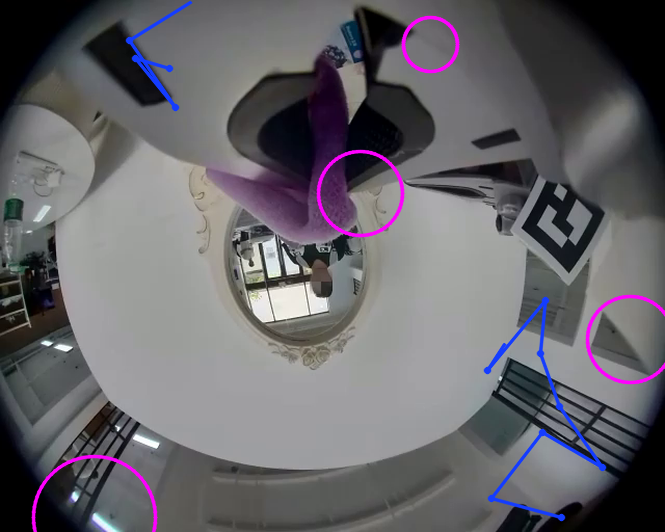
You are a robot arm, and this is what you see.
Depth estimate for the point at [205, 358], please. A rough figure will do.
Around 423 mm.
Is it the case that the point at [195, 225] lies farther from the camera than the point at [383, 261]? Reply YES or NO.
NO
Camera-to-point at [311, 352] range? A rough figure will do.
It's 493 mm away.
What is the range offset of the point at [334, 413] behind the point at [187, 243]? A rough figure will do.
Around 189 mm deeper.
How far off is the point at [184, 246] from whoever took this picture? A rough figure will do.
Estimated at 373 mm.
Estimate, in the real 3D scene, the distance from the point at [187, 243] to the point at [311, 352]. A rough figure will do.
Estimated: 526 mm.
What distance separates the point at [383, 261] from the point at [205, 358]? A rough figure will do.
My estimate is 725 mm.
